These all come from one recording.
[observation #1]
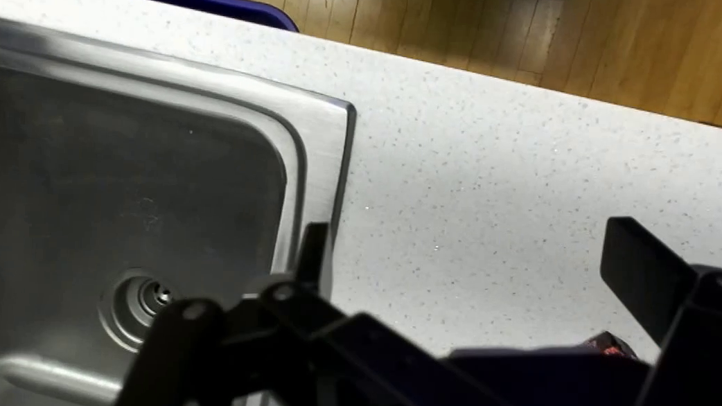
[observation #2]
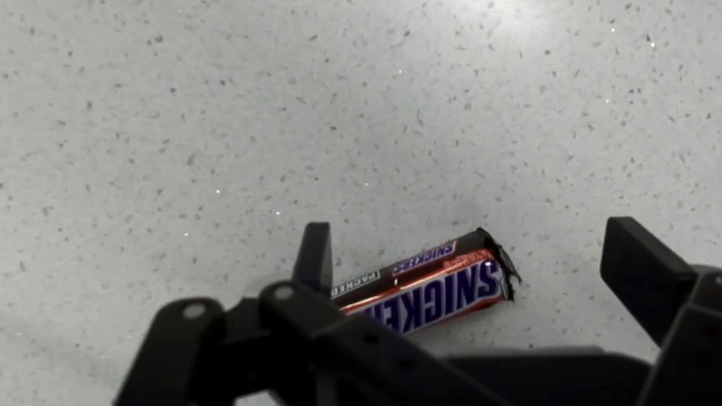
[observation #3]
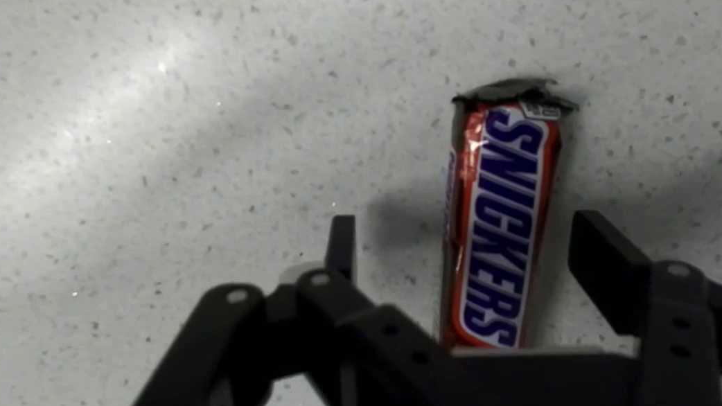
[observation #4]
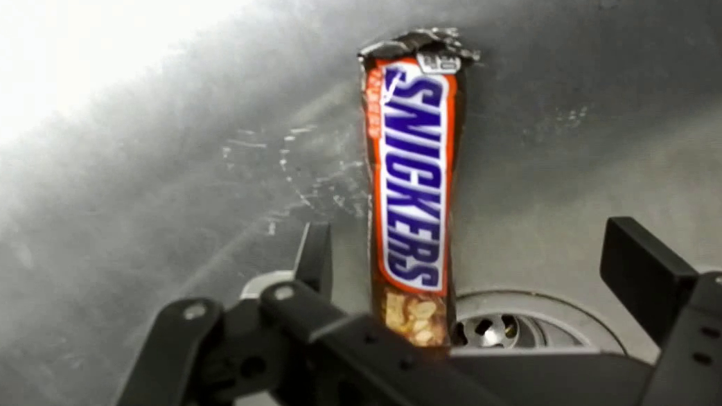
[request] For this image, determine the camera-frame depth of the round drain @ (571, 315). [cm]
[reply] 20.0 cm
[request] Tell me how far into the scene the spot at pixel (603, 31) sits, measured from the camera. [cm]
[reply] 15.5 cm
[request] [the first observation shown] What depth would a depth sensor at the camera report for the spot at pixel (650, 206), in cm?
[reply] 38.6 cm
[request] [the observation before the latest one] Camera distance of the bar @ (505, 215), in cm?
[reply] 15.0 cm
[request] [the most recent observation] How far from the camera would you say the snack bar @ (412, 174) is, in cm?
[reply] 15.8 cm
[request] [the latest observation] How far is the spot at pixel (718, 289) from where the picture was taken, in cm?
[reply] 10.6 cm
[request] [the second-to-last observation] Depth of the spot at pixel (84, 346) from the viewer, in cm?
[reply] 20.5 cm
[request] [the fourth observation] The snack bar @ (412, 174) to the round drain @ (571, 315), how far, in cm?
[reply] 9.6 cm
